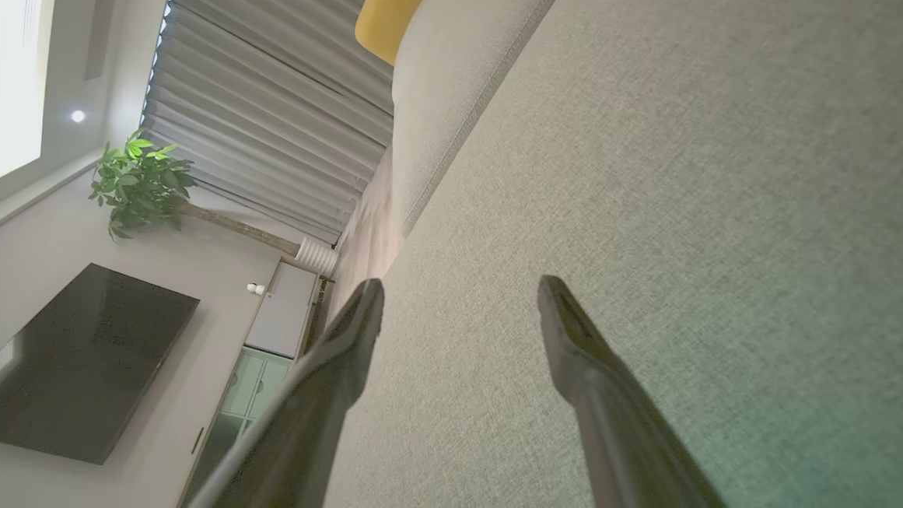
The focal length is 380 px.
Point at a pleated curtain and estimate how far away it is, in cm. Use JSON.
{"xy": [267, 119], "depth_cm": 363.0}
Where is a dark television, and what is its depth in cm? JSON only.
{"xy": [74, 360], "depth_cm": 204.7}
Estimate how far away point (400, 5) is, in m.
2.458
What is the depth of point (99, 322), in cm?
227.6
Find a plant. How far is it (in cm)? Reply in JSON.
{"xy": [140, 180], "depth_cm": 295.7}
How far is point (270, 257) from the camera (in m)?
3.734
